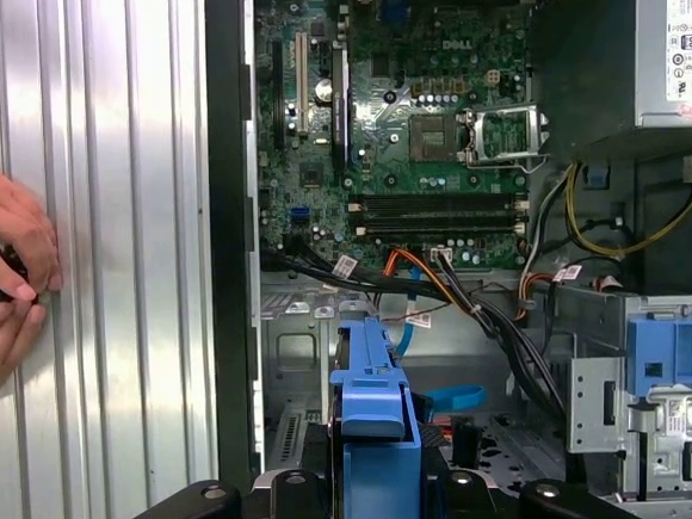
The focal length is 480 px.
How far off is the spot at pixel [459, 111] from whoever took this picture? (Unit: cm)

42.6

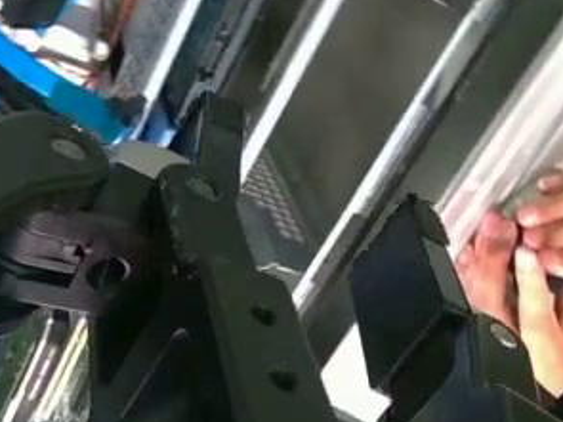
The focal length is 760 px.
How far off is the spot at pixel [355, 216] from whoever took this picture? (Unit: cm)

26.8

